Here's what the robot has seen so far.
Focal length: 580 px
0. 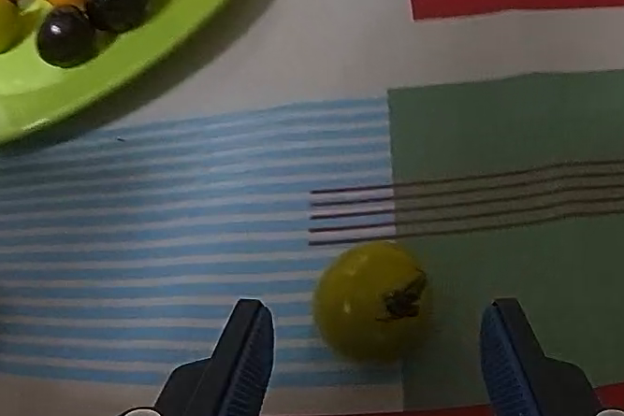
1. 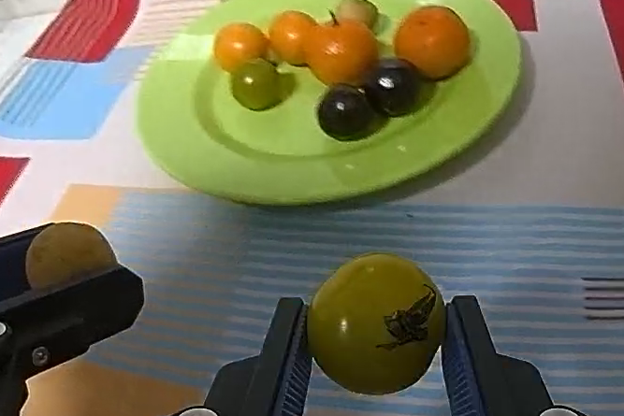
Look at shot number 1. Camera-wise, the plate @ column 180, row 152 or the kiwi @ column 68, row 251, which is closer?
The kiwi is nearer.

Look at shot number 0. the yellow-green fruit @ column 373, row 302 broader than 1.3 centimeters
Yes.

